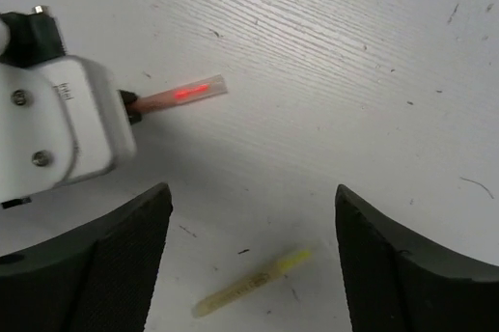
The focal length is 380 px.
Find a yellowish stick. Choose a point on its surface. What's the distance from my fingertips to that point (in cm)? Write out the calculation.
Where the fingertips would meet: at (251, 192), depth: about 14.9 cm
Yellowish stick: at (270, 272), depth: about 29.8 cm
Forward = object depth - fingertip depth = 29.8 - 14.9 = 14.9 cm
Right of the fingertips: about 0.9 cm
Down from the fingertips: about 8.0 cm
Straight-line distance = sqrt(forward^2 + right^2 + down^2) = sqrt(14.9^2 + 0.9^2 + 8.0^2) = 16.9 cm
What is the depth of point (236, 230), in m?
0.297
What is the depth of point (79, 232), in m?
0.095
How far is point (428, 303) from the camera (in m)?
0.064
